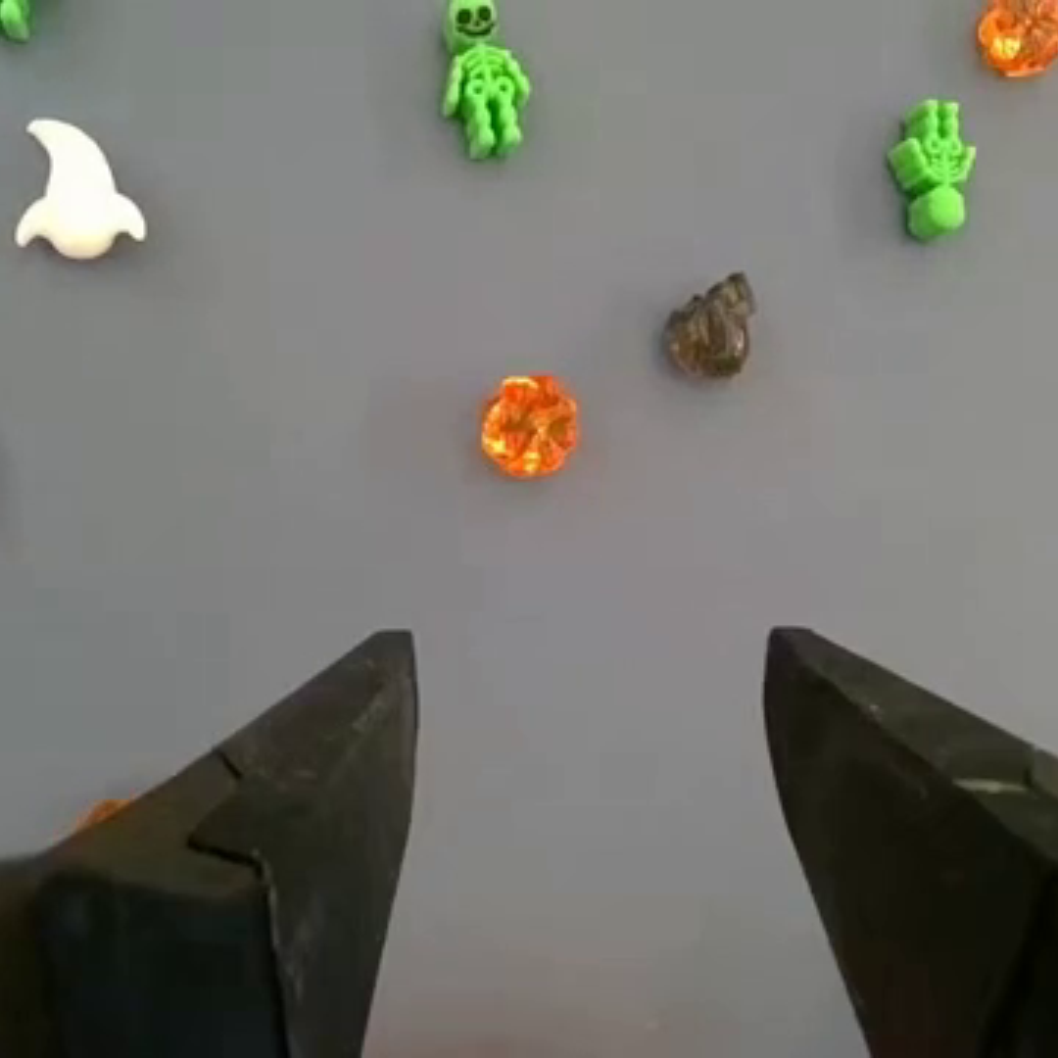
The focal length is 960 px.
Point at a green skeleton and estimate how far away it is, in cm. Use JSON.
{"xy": [489, 86], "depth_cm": 21.4}
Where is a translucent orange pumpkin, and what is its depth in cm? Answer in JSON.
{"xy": [1018, 45], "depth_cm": 25.8}
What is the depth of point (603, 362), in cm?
23.0
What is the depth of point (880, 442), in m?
0.25
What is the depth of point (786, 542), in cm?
24.1
